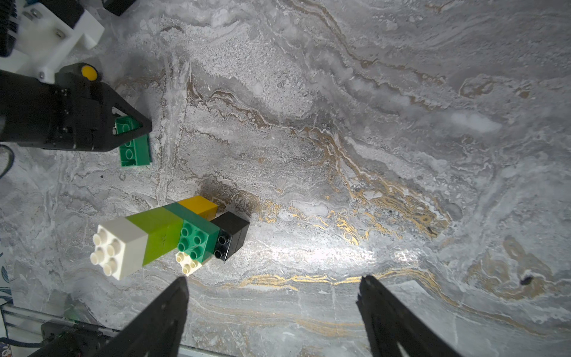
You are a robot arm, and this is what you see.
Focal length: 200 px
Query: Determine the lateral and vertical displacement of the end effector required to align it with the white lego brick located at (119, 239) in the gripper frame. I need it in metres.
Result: 0.12 left and 0.02 down
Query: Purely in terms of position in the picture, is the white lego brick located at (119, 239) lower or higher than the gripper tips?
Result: higher
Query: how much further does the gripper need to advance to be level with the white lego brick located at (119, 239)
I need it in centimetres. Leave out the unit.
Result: 5
